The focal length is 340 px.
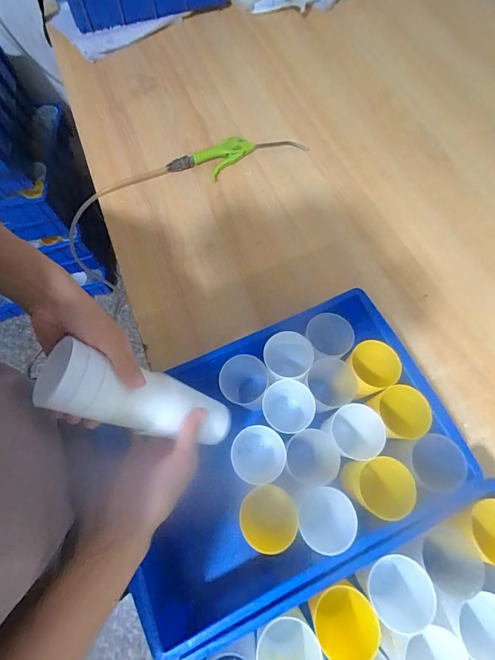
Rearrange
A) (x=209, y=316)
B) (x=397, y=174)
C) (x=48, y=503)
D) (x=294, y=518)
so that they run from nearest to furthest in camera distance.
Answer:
(x=48, y=503), (x=294, y=518), (x=209, y=316), (x=397, y=174)

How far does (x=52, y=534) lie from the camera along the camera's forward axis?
0.280 meters

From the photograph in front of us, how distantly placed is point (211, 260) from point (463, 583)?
54.3 cm

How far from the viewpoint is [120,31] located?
924 mm

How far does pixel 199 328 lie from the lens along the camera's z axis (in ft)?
1.937

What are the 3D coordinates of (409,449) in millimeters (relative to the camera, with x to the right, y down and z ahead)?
(190, 138, 422)

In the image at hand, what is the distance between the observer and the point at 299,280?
2.051ft

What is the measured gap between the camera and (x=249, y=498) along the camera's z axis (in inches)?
15.99

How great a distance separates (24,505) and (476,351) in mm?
648

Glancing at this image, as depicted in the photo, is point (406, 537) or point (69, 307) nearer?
point (69, 307)

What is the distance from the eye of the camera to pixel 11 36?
1.006 metres

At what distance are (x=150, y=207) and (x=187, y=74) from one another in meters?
0.399

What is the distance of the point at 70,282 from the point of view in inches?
12.47

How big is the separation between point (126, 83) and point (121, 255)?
0.529 metres

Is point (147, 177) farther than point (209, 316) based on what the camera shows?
Yes

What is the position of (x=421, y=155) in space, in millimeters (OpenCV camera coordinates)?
(395, -401, 765)

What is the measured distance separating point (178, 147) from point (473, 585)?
0.851 metres

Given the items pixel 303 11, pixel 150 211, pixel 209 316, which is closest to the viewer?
pixel 209 316

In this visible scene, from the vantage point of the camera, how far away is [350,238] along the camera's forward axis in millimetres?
645

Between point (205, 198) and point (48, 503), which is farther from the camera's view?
point (205, 198)

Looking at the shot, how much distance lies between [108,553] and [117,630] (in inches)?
40.71

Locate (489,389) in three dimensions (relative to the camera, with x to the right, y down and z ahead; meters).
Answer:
(0.382, 0.090, 0.564)

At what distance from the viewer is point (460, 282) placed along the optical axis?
63.8cm
